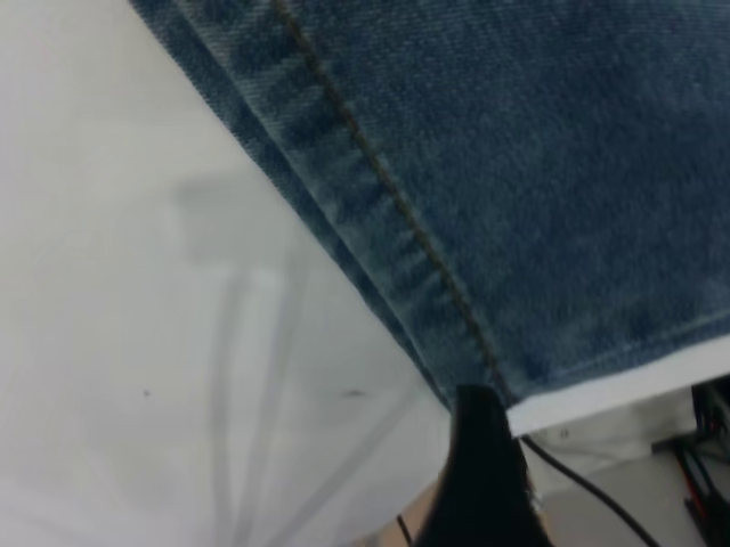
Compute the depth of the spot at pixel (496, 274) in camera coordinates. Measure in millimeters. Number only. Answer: 175
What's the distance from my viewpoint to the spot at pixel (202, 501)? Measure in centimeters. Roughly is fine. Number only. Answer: 22
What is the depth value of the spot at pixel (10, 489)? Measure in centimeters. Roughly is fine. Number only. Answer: 21
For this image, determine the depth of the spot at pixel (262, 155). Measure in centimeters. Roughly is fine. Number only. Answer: 16
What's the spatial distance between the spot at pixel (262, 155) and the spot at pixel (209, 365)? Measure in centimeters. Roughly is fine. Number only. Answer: 6
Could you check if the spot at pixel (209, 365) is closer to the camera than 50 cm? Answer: Yes.
